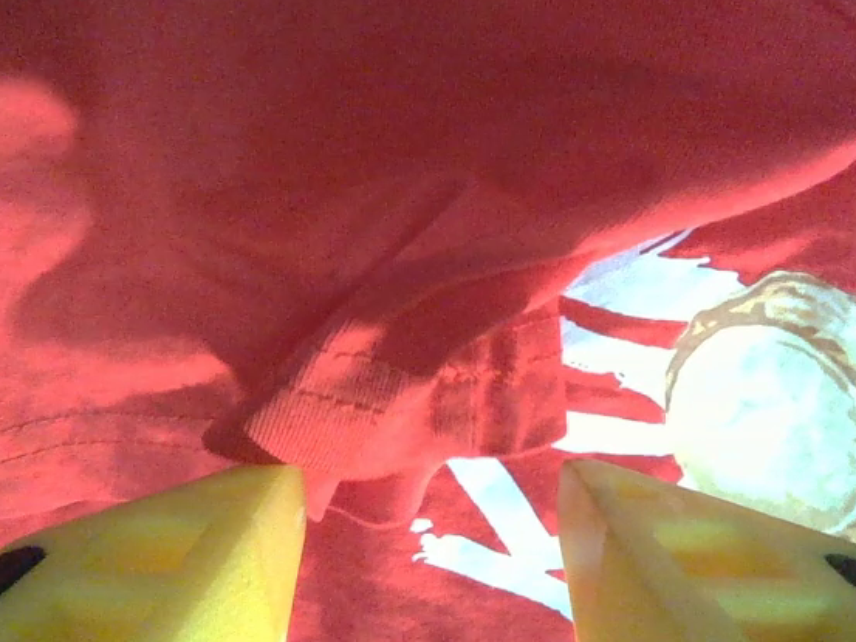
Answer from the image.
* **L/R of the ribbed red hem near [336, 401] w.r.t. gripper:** left
